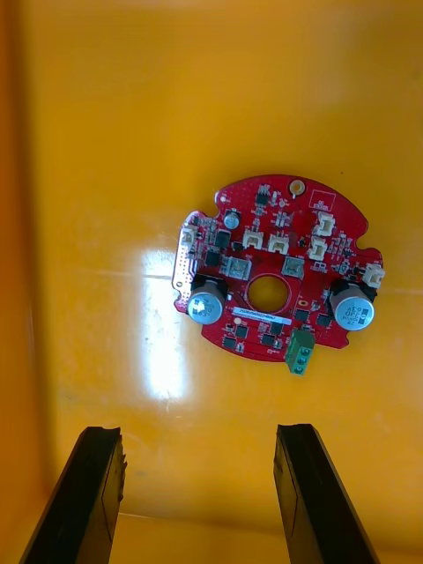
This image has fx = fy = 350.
Prompt: I want to know how far point column 332, row 201 is from the camera. Give it in cm. Leave out the unit.
Response: 14.2

Prompt: I want to know how far the round red circuit board seen at column 263, row 255 is from the camera. Give it in cm. Leave out the unit.
Response: 15.5

Prompt: I want to know how far point column 330, row 253 is from the camera. Give it in cm. Leave out the unit.
Response: 14.9

